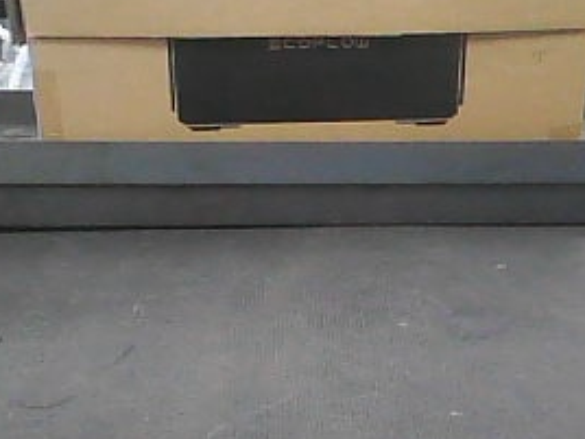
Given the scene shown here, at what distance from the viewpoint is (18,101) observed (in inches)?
44.25

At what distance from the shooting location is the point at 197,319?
2.515ft

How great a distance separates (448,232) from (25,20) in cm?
38.0

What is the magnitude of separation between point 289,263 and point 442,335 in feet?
0.513

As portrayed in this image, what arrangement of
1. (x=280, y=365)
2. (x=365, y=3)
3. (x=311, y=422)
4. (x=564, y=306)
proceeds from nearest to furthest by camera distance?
(x=311, y=422) < (x=280, y=365) < (x=564, y=306) < (x=365, y=3)

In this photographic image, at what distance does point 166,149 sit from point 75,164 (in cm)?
7.6

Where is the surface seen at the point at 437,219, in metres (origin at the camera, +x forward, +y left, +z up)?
(0.905, -0.123, 0.000)

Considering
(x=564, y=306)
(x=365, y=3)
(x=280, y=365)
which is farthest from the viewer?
(x=365, y=3)

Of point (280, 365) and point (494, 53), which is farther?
point (494, 53)

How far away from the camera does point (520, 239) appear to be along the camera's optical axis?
0.884 meters

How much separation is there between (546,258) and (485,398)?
0.713 ft

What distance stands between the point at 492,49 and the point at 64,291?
392mm

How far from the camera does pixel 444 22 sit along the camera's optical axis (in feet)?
2.850

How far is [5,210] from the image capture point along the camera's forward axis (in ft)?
2.939

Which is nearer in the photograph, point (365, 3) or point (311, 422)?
point (311, 422)

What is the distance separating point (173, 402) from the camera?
66.8 centimetres

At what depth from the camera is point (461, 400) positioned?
66.7cm

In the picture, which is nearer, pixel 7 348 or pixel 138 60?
pixel 7 348

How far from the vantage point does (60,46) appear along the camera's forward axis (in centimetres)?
86.2

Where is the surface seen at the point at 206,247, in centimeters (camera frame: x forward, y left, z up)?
(87.5, 7.0, -2.3)

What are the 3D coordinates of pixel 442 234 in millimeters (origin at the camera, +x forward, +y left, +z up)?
(894, -125, -13)

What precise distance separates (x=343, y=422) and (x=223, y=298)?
0.183 meters

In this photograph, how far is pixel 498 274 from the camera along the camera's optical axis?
0.829 m
